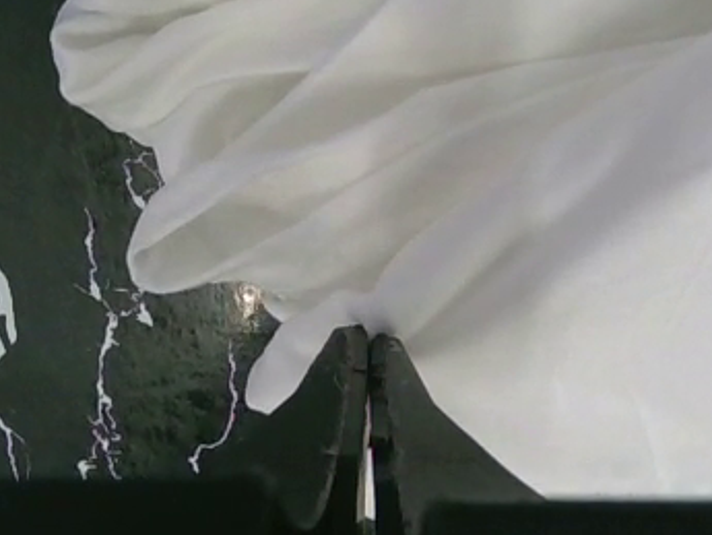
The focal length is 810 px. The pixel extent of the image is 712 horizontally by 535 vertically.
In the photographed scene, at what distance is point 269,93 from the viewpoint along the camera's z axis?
0.16 metres

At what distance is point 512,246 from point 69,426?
0.14 meters

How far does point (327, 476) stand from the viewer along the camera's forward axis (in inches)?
3.28

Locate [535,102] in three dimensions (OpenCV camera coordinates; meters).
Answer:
(0.035, -0.032, 0.153)

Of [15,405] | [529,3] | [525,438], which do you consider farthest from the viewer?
[15,405]

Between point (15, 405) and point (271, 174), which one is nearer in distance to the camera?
point (271, 174)

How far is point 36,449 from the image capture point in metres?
0.23

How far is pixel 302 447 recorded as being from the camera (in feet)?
0.30

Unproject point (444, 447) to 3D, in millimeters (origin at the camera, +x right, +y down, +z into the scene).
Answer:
(10, 21, 93)

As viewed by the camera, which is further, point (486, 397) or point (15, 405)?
point (15, 405)

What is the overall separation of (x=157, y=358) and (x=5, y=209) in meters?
0.05

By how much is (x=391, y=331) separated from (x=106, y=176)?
8.8 centimetres

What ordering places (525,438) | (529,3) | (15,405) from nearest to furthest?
(529,3)
(525,438)
(15,405)

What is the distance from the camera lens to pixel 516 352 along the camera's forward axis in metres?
0.16

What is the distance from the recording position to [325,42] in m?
0.15

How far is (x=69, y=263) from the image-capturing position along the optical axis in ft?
0.68

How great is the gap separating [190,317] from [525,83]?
4.12 inches

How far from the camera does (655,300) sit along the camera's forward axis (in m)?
0.16

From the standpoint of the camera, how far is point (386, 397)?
0.11m

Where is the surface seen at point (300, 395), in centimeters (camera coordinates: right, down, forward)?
(-0.8, 1.8, 11.2)

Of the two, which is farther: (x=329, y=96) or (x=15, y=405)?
(x=15, y=405)

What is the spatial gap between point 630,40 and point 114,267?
0.434ft

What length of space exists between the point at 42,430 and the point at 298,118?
130 millimetres
